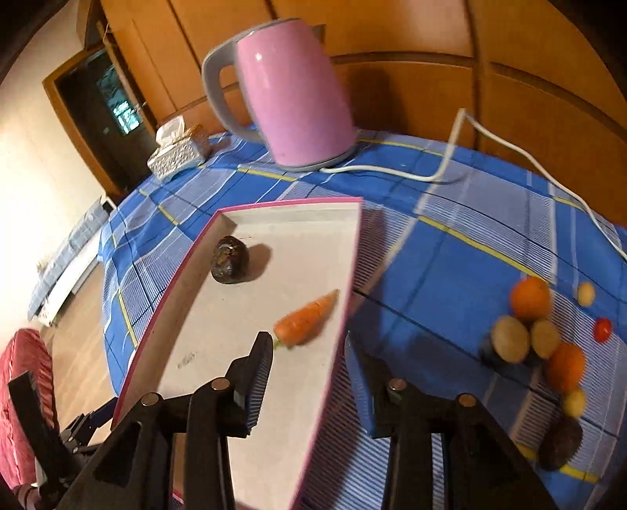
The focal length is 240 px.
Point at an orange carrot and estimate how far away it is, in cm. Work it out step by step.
Location: (303, 325)
Endpoints: (303, 306), (318, 333)
Size in the image = sqrt((318 - 303)^2 + (333 - 306)^2) = 31 px
Actual size ≈ 2.4 cm
Distance = focal length * actual size / size in the image = 240 * 2.4 / 31 = 18.6 cm
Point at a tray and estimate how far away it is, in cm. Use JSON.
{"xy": [205, 323], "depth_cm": 21.5}
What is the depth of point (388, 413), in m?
0.07
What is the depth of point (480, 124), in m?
0.25
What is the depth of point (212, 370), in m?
0.18
